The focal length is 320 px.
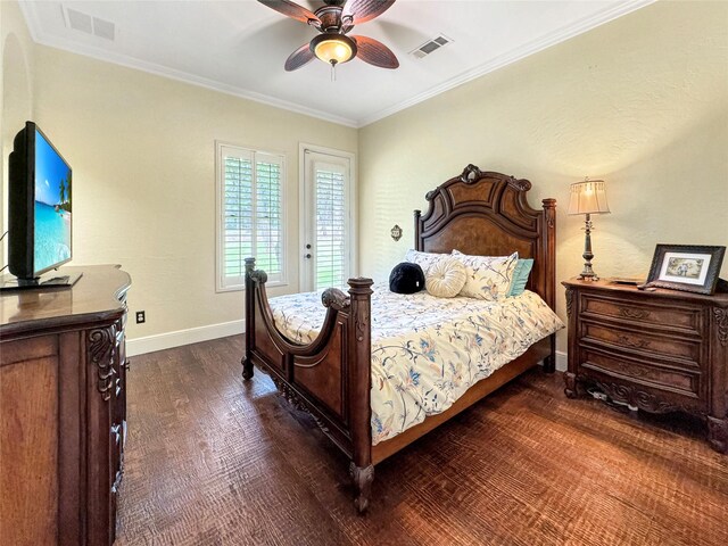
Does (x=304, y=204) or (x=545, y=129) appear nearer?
(x=545, y=129)

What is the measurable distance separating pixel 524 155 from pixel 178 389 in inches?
146

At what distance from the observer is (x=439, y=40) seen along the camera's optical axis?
2.86 metres

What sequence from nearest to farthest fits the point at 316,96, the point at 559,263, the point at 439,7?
the point at 439,7 → the point at 559,263 → the point at 316,96

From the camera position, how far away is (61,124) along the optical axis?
2.87m

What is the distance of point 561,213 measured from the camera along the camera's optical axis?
9.45 feet

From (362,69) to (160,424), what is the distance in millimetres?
3614

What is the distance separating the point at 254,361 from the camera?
263 centimetres

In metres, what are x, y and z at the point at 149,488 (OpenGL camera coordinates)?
(-1.04, -1.05, -1.57)

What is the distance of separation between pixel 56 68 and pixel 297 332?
129 inches

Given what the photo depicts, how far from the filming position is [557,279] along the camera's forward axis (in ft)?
9.55

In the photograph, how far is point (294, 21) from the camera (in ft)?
8.57

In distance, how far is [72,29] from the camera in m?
2.69

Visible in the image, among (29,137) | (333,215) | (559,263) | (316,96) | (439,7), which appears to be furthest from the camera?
(333,215)

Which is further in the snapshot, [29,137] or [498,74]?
[498,74]

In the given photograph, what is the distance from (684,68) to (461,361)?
100 inches

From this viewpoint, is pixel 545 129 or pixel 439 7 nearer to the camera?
pixel 439 7

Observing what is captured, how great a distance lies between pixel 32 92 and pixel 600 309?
4794 millimetres

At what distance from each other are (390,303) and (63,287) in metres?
1.94

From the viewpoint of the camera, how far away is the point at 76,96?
2.95 m

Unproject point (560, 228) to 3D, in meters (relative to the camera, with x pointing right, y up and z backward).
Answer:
(1.76, 0.40, -2.89)

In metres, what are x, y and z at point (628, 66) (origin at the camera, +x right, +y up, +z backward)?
(2.02, 1.58, -2.46)

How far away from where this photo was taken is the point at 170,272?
3494 millimetres
